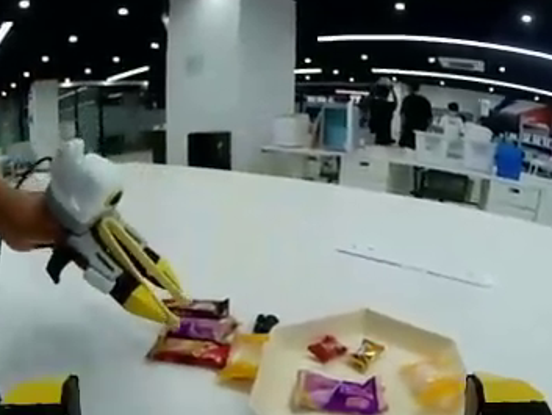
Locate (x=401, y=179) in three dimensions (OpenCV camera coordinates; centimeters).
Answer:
(109.2, -25.9, 274.5)

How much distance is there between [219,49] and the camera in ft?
9.208

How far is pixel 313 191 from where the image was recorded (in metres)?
1.158

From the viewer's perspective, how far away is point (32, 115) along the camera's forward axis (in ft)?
15.951

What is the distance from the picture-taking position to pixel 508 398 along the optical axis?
63 millimetres

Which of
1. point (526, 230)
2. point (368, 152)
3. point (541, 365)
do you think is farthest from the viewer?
point (368, 152)

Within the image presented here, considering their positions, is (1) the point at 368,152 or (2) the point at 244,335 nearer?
(2) the point at 244,335

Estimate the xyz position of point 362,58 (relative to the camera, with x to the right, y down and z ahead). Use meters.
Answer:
(1.596, -2.807, 5.606)

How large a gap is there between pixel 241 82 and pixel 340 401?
292.0cm

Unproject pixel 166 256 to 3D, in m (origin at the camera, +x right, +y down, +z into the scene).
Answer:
(-0.202, 0.087, 0.580)

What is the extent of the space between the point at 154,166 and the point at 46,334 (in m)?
1.525

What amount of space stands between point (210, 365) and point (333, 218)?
59.8 centimetres

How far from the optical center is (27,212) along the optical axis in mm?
276

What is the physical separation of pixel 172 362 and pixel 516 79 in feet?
22.894

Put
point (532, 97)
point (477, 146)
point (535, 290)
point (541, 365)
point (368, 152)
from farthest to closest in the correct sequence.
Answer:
point (532, 97) > point (368, 152) > point (477, 146) > point (535, 290) > point (541, 365)

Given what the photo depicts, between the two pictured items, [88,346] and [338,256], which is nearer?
[88,346]

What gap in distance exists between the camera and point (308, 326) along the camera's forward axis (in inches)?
13.31

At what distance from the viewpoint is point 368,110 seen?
12.789 feet

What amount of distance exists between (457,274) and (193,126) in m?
3.004

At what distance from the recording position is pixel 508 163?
1.976 metres

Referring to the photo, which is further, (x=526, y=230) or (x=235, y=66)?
(x=235, y=66)

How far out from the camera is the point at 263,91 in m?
3.115

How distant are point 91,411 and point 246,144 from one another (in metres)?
2.917
